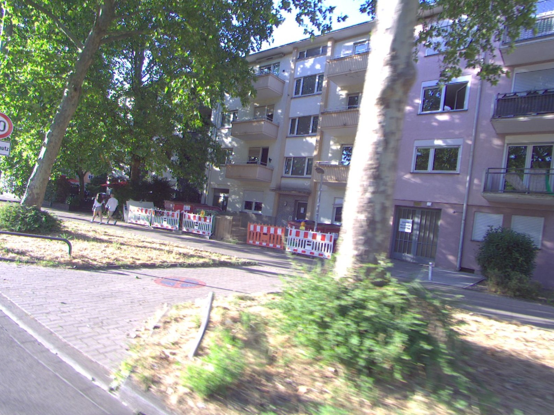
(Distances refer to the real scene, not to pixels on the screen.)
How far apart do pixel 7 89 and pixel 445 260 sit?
17.2 meters

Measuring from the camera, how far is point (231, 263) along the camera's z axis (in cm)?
964

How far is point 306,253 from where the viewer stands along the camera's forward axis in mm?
13845

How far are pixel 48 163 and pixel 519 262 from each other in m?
15.6

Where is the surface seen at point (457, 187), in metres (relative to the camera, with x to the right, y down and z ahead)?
(8.00, -0.86, 15.12)

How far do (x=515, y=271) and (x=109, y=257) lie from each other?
1230cm

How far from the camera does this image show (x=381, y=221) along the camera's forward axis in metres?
3.62

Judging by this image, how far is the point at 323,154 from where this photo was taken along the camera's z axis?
783 inches

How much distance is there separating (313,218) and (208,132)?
30.3 ft

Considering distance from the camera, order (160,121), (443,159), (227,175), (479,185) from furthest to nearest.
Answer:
(227,175) → (443,159) → (160,121) → (479,185)

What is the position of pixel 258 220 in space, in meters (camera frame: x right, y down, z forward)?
(-1.24, 0.82, 22.72)

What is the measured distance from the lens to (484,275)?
12092mm

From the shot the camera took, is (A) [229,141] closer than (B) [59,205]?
Yes

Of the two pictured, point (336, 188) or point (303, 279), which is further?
point (336, 188)

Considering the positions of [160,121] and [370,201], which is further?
[160,121]

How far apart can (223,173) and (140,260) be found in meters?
17.8

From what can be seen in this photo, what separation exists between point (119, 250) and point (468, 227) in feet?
44.9

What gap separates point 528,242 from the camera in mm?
11502

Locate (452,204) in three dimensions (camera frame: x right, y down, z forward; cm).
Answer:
(787, -13, 1523)

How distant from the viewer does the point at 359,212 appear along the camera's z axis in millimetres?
3658

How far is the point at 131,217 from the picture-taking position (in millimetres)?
20602

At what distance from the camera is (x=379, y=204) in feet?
11.9

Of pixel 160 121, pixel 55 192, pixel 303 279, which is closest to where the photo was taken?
pixel 303 279
